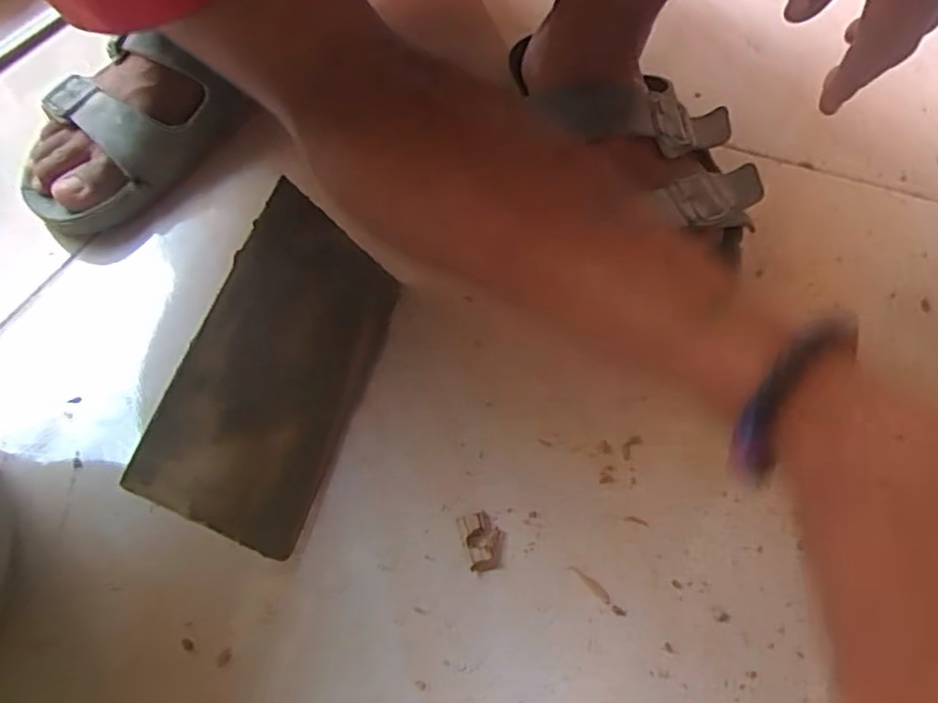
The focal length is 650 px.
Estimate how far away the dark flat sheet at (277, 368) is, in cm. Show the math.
Endpoints: (338, 226), (191, 522)
Physical span ≈ 15.5 cm
Apparent span = sqrt((338 - 191)^2 + (522 - 226)^2) = 330 px
Distance = focal length * physical span / apparent span = 650 * 15.5 / 330 = 30.5 cm
